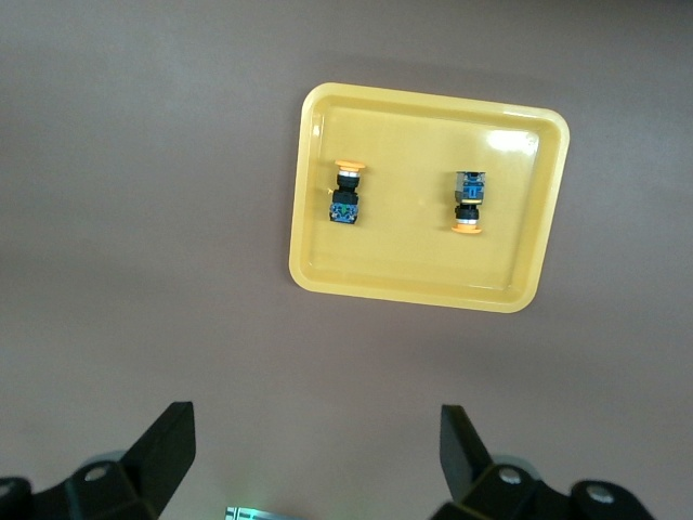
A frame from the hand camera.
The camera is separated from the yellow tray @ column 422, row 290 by 22.5 inches.
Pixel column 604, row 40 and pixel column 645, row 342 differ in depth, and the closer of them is pixel column 604, row 40.
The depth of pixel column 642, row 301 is 23.0 inches.
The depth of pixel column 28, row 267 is 23.1 inches.
